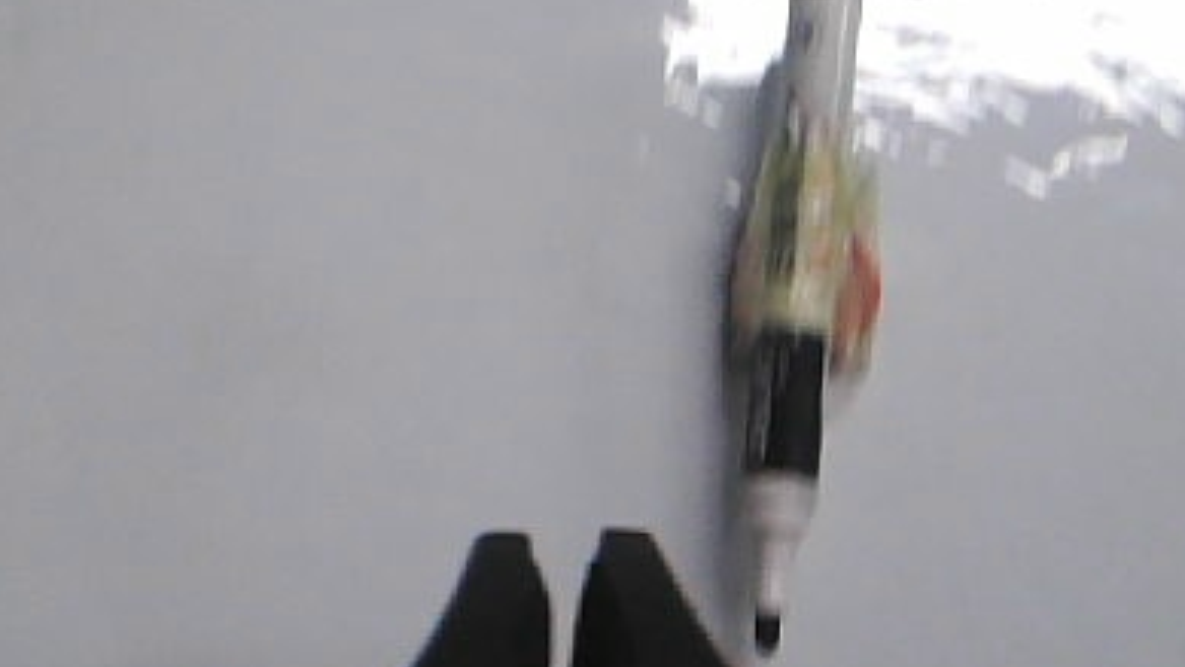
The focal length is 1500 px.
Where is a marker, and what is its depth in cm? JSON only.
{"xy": [805, 257], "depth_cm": 28.9}
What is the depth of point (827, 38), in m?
0.30
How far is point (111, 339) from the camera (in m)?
0.31
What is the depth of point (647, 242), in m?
0.32
